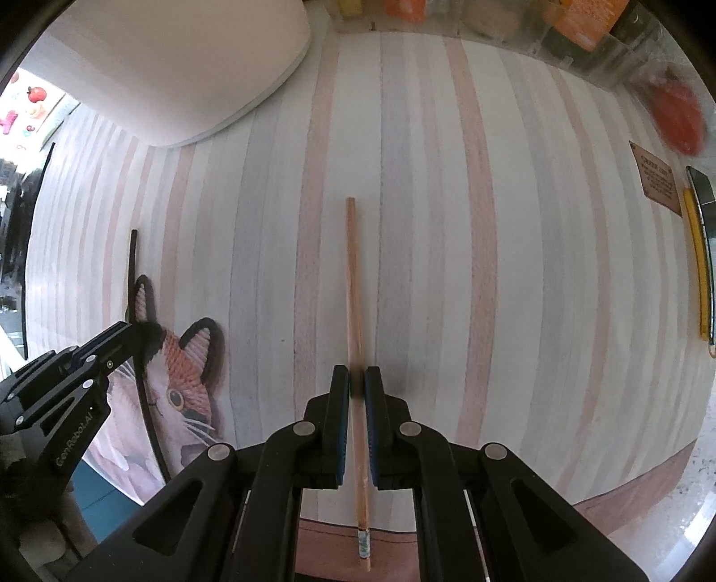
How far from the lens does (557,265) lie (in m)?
0.108

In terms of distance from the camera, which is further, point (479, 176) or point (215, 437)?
point (215, 437)

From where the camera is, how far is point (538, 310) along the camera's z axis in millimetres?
110

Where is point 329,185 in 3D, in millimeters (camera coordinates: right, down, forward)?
(-15, -54, 120)

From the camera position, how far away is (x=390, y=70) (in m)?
0.113

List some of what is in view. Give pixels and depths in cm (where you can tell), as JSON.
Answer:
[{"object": "brown label", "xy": [658, 184]}, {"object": "black chopstick", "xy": [132, 269], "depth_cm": 13.4}, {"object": "yellow-edged strip", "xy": [701, 260]}, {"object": "wooden chopstick", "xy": [354, 278], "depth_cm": 12.0}]

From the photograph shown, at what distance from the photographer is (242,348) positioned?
12.8cm

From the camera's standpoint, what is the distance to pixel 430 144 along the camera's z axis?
0.372 ft

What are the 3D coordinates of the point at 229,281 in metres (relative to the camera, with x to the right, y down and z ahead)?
(-0.065, -0.010, 0.127)

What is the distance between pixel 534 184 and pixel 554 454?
0.143 m

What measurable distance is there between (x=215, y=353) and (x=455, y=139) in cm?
16.1

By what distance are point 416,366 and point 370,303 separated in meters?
0.034

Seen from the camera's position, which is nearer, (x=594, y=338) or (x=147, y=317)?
(x=594, y=338)

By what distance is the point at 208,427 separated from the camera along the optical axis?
0.434 ft

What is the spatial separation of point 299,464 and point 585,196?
0.172 m

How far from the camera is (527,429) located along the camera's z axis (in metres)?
0.111

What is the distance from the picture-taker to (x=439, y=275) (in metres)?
0.115
